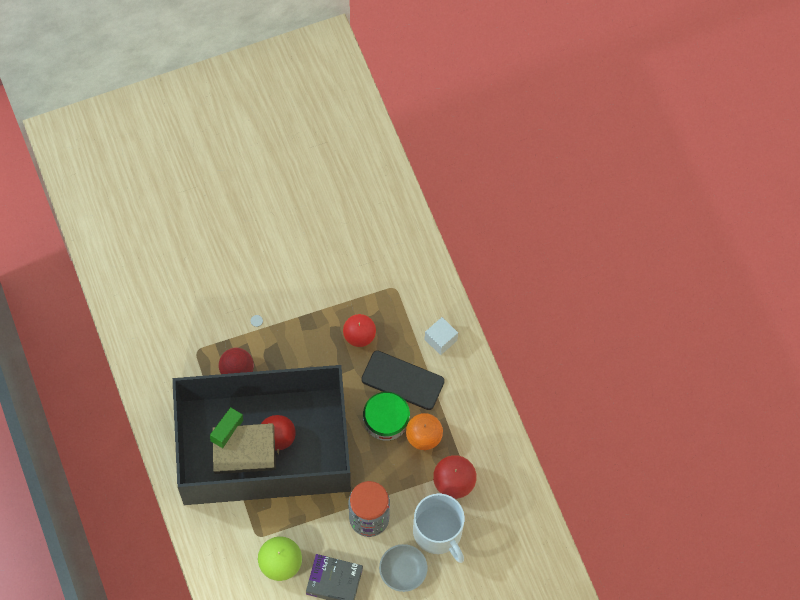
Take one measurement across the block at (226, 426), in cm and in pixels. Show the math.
Real size ≈ 7.0 cm
Endpoints: (214, 443), (237, 412)
Size in the image = √((237 - 214)² + (443 - 412)²) = 39 px
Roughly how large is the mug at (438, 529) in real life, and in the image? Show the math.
Real size ≈ 10.3 cm
Endpoints: (438, 494), (438, 553)
Size in the image = 553 - 494 = 59 px
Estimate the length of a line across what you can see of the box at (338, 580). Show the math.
Real size ≈ 8.6 cm
Endpoints: (310, 574), (357, 585)
Size in the image = √((357 - 310)² + (585 - 574)²) = 48 px
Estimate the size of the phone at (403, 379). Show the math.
Real size ≈ 14.2 cm
Endpoints: (367, 365), (438, 394)
Size in the image = √((438 - 367)² + (394 - 365)²) = 77 px
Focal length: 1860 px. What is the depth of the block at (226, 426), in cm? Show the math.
Depth = focal length × real size / size in the image = 1860 × 7.0 / 39 = 333.8 cm
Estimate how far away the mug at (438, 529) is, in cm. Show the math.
Depth = focal length × real size / size in the image = 1860 × 10.3 / 59 = 324.7 cm
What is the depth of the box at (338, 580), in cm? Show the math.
Depth = focal length × real size / size in the image = 1860 × 8.6 / 48 = 333.2 cm
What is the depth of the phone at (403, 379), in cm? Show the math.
Depth = focal length × real size / size in the image = 1860 × 14.2 / 77 = 343.0 cm
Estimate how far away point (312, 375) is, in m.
3.34
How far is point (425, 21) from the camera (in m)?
4.50
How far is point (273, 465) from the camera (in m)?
3.28
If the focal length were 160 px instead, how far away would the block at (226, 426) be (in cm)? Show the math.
Depth = focal length × real size / size in the image = 160 × 7.0 / 39 = 28.7 cm
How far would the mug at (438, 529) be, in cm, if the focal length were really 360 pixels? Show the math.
Depth = focal length × real size / size in the image = 360 × 10.3 / 59 = 62.8 cm
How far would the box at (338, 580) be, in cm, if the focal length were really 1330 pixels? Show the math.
Depth = focal length × real size / size in the image = 1330 × 8.6 / 48 = 238.3 cm
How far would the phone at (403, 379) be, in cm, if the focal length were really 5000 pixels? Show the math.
Depth = focal length × real size / size in the image = 5000 × 14.2 / 77 = 922.1 cm
